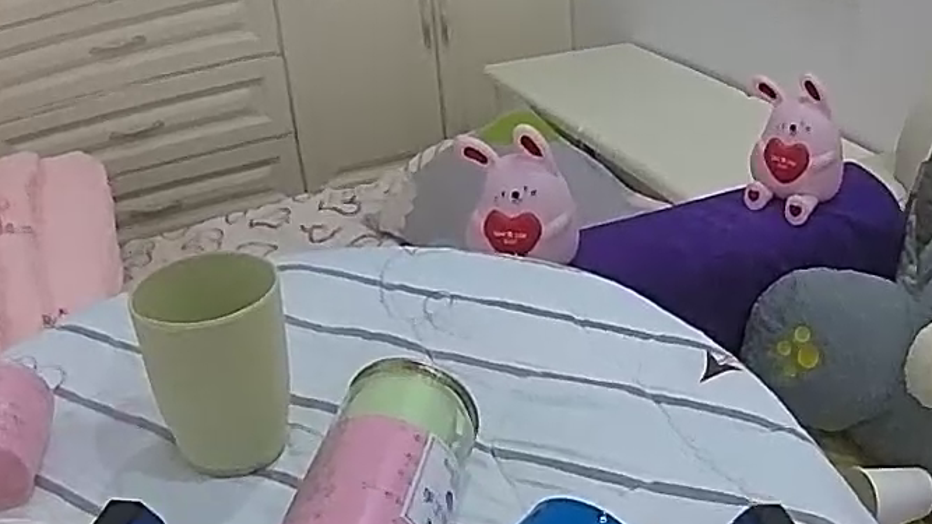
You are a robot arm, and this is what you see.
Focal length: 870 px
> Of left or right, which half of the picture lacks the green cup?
right
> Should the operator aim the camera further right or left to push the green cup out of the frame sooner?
right
